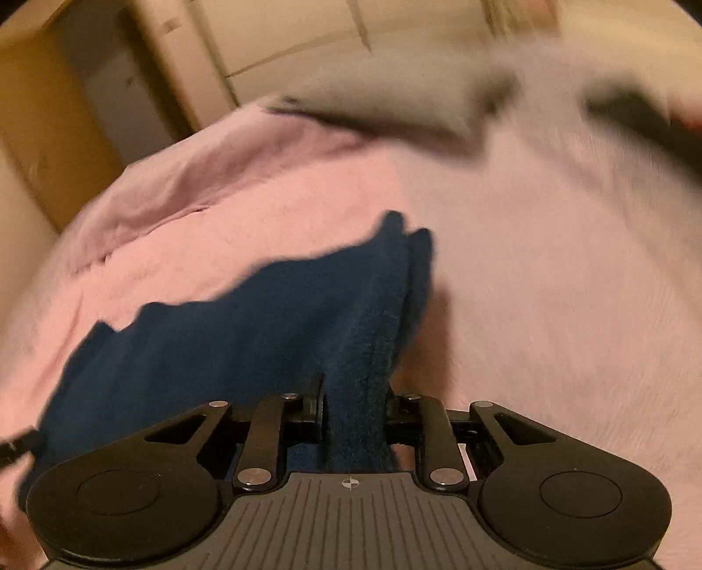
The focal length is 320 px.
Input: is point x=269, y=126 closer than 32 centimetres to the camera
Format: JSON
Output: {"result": false}
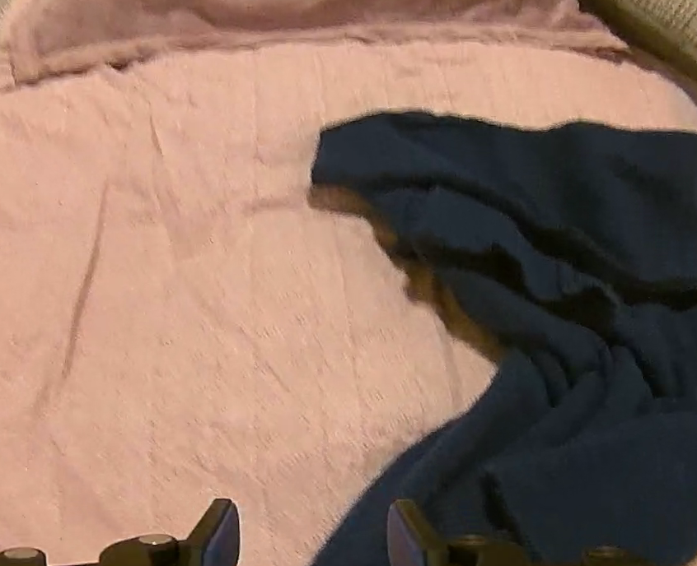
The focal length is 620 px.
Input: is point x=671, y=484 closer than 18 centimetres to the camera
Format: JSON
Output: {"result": false}
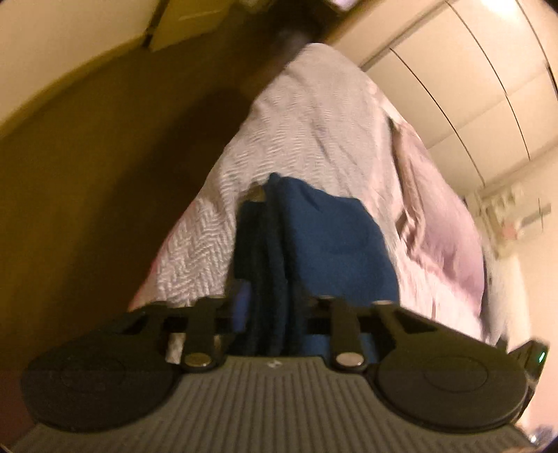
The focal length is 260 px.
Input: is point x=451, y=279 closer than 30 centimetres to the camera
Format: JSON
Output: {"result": false}
